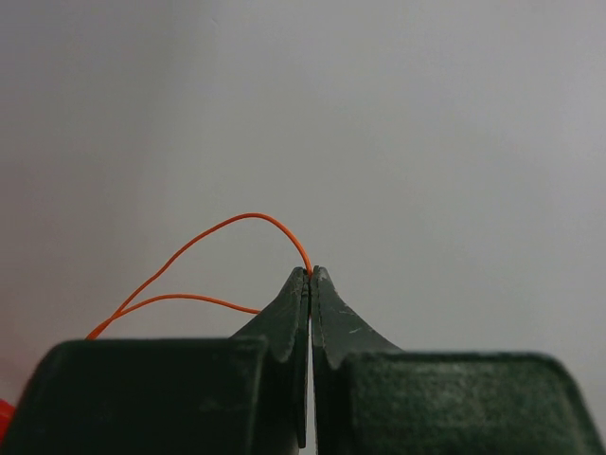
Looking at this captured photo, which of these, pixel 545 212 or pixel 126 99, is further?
pixel 545 212

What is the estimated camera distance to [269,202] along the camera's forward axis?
32.2 centimetres

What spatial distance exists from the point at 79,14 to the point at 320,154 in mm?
215

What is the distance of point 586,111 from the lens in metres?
0.294

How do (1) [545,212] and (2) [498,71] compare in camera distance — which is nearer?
(2) [498,71]

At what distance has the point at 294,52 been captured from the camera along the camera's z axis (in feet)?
0.944

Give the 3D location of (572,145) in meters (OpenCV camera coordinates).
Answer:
(0.218, -0.068, 0.302)

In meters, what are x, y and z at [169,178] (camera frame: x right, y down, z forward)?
(-0.118, -0.042, 0.316)

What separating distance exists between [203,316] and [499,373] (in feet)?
1.144

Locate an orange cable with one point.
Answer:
(222,225)

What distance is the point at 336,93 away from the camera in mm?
296

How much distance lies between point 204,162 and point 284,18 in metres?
0.130

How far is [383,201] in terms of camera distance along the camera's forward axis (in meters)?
0.320

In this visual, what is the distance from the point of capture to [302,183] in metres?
0.317

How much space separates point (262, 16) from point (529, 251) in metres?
0.301

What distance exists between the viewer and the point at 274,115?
0.302 meters

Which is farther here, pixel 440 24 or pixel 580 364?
pixel 580 364

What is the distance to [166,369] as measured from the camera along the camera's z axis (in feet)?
0.107
